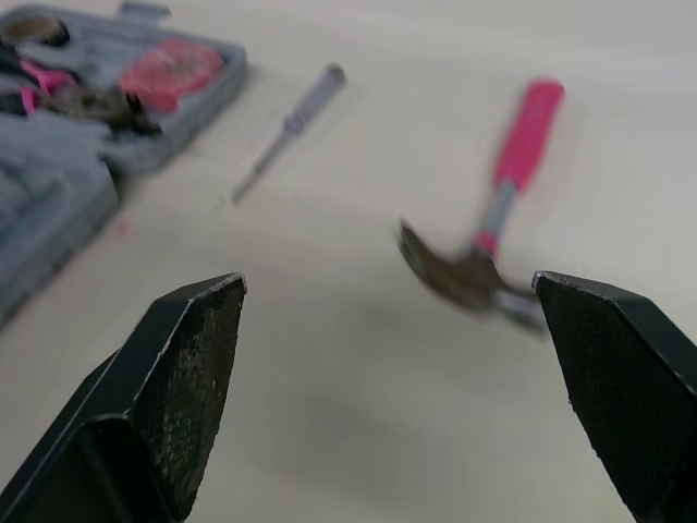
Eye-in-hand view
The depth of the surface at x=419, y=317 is seven inches.
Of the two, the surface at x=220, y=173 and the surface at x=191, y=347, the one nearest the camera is the surface at x=191, y=347.
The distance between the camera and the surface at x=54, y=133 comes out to nine inches.
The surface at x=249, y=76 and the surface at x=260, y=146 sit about three inches from each other.
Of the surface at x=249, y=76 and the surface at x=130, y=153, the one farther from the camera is the surface at x=249, y=76.
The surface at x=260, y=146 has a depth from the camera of nine inches.
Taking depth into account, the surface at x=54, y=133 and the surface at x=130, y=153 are two inches apart.
